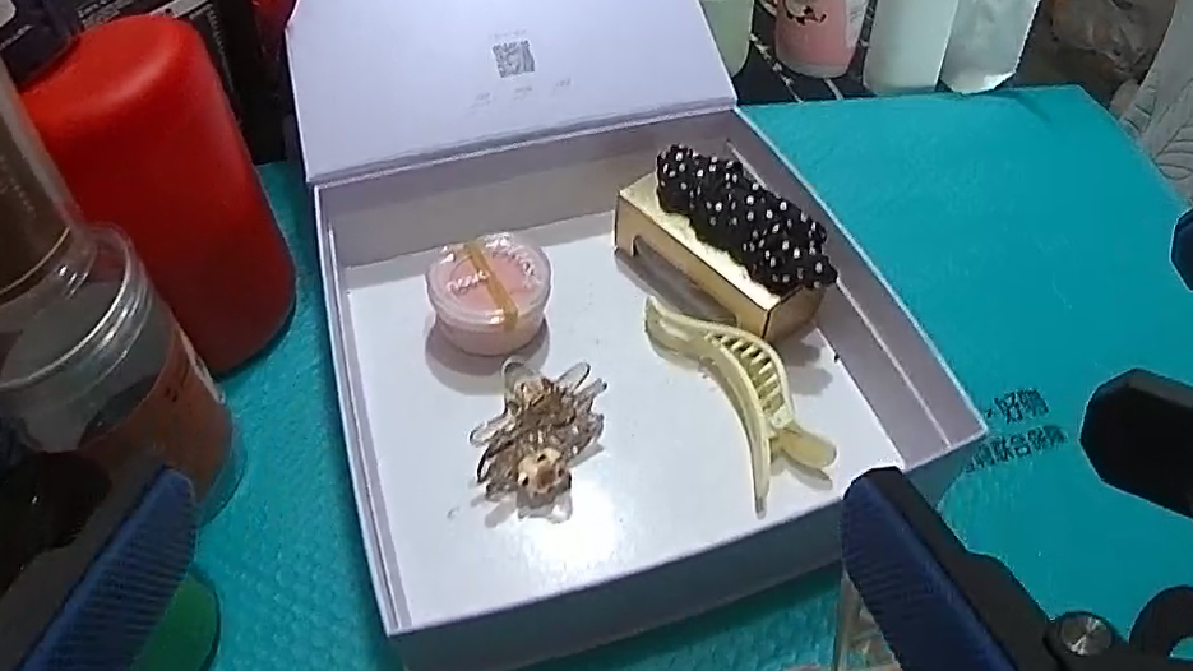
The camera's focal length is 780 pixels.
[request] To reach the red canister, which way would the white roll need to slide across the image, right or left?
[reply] Left.
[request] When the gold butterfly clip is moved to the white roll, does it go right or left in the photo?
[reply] Right.
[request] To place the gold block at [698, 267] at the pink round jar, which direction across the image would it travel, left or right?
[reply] Left.
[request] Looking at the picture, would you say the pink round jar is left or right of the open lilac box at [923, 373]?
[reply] Left.
